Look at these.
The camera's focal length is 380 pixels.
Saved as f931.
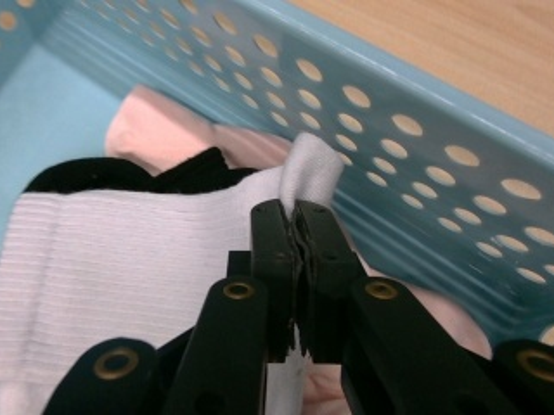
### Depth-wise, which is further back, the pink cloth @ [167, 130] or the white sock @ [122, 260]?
The more distant is the pink cloth.

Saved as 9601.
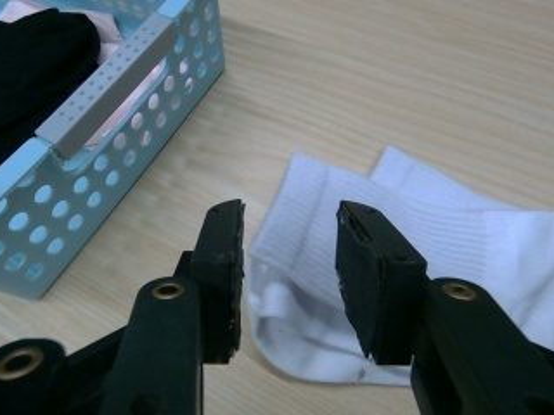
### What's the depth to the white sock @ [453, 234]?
Somewhere near 8.1 inches.

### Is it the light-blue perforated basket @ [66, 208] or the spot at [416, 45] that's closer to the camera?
Closer: the light-blue perforated basket @ [66, 208]

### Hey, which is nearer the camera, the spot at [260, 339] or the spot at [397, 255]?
Pretty sure it's the spot at [397, 255].

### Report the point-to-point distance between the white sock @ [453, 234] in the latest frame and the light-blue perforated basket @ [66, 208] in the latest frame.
Straight line: 7.8 inches.

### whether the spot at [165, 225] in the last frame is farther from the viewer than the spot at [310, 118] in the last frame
nope

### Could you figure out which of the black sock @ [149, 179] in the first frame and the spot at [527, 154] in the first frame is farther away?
The black sock @ [149, 179] in the first frame, it's more distant.

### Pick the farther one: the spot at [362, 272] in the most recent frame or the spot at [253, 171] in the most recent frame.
Farther: the spot at [253, 171] in the most recent frame

